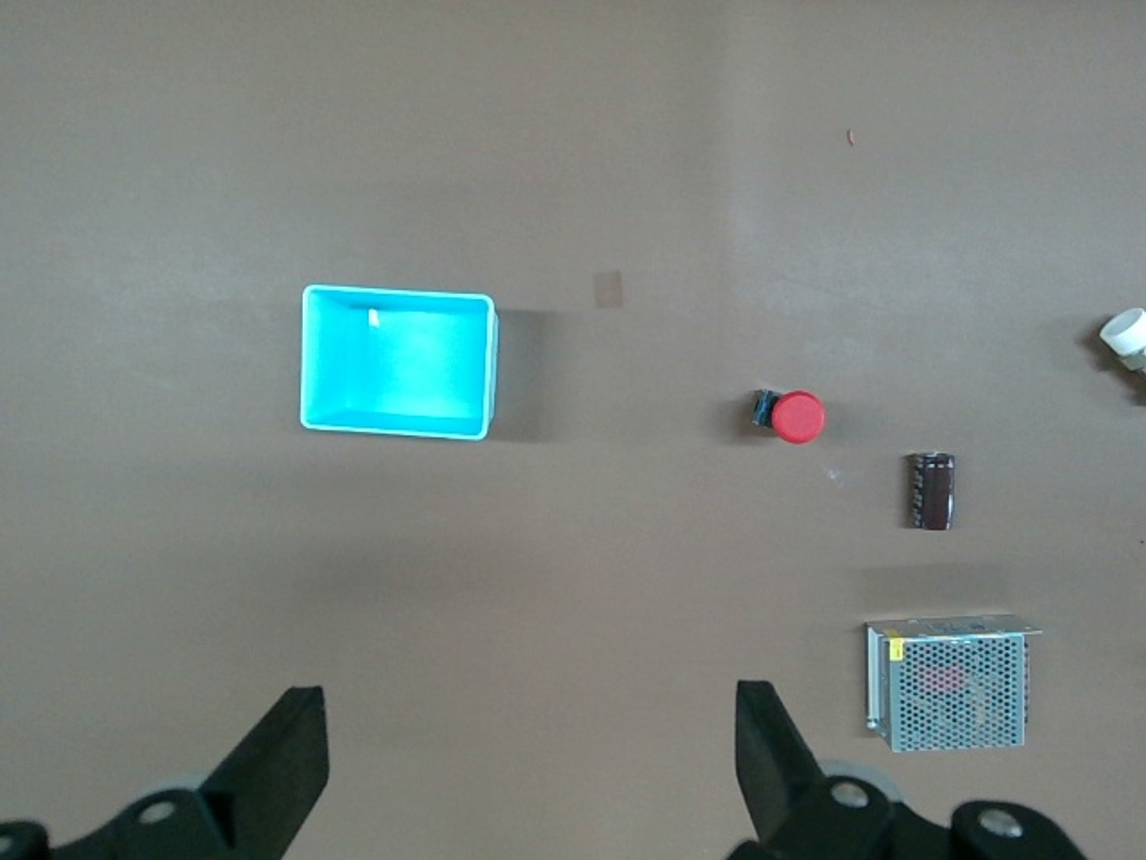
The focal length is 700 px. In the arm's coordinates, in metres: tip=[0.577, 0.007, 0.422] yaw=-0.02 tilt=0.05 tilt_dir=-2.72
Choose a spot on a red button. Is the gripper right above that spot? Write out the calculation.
Red button: pixel (797, 412)
Spot straight below the gripper: (592, 453)
Gap right in the image ~ 0.153 m
Gap up in the image ~ 0.038 m
Image right, in the arm's axes = (cos(yaw), sin(yaw)) = (cos(-0.02), sin(-0.02)) = (1.000, -0.020)
Image up, in the arm's axes = (-sin(yaw), cos(yaw)) = (0.020, 1.000)
Move = gap right * image right + gap up * image up = 0.153 * (1.000, -0.020) + 0.038 * (0.020, 1.000) = (0.154, 0.035) m
New position = tip + move = (0.577, 0.007) + (0.154, 0.035) = (0.731, 0.042) m
Length of the move = sqrt(0.154**2 + 0.035**2) = 0.158 m
Lined up (within 0.02 m)? 0.158 >= 0.02, so no
